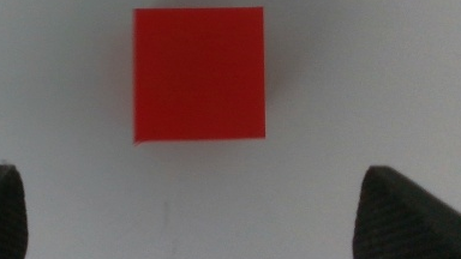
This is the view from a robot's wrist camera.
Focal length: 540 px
Query: Which ways, and how much each, should the gripper shift so its fingertips land on the red cube, in centimetres?
Result: 0.8 right, 0.5 up, 9.9 forward
